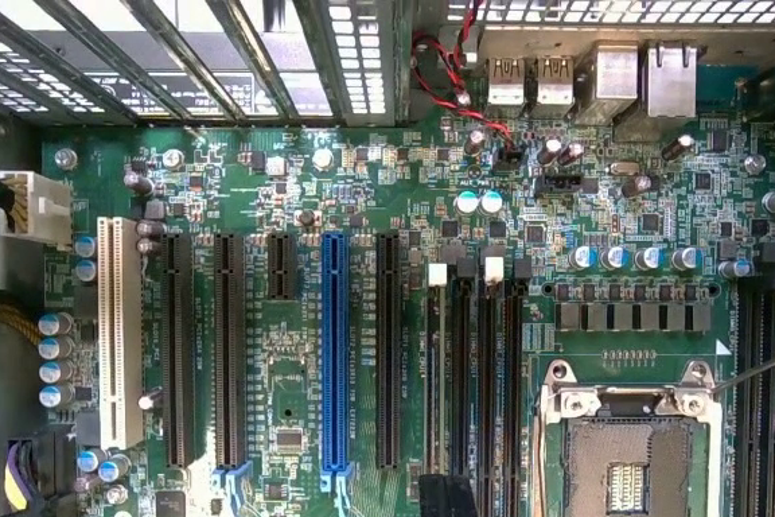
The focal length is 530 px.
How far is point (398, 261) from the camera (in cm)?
20.2
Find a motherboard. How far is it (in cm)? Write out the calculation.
Location: (322, 317)
Edge pixels: (75, 367), (736, 321)
Span in pixels = √((736 - 75)² + (367 - 321)²) = 663 px
Actual span ≈ 26.3 cm
Distance from the camera = focal length · actual span / span in pixels = 530 · 26.3 / 663 = 21.0 cm
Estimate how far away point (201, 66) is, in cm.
15.8
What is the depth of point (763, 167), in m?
0.207
